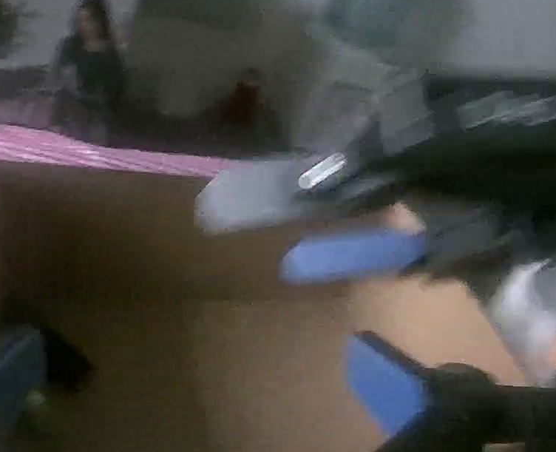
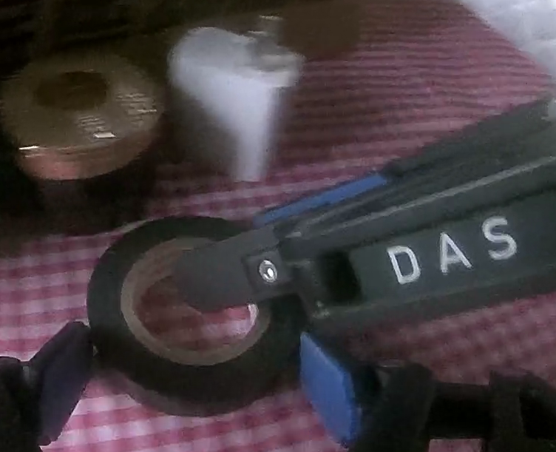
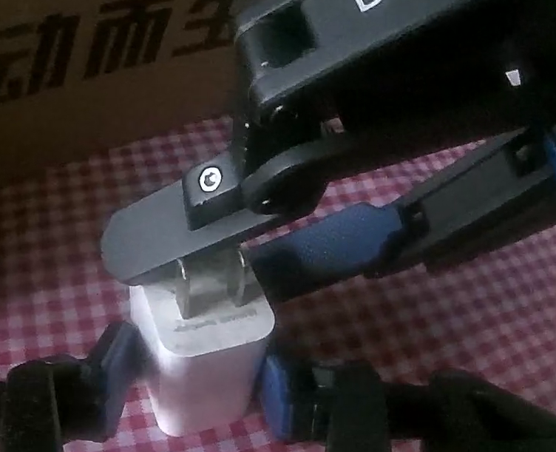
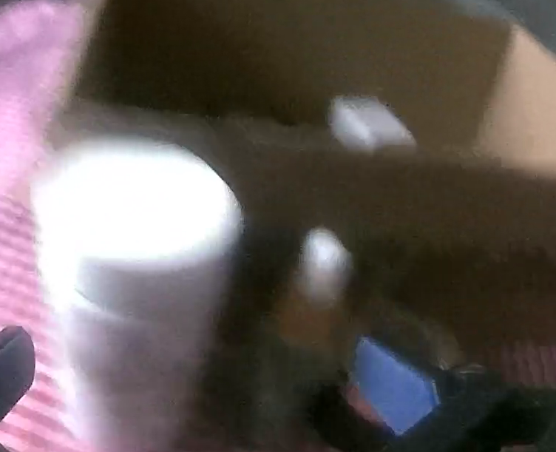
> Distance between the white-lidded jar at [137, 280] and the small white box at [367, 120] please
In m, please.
around 0.28 m
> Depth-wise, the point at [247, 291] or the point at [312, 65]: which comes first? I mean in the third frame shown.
the point at [312, 65]
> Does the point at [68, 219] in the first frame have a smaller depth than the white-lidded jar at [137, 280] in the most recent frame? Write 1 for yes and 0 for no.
0
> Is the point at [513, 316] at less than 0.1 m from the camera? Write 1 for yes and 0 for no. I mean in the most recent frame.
0
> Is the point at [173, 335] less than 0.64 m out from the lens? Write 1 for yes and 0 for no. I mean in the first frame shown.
1
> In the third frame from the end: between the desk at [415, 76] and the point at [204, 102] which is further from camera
the desk at [415, 76]
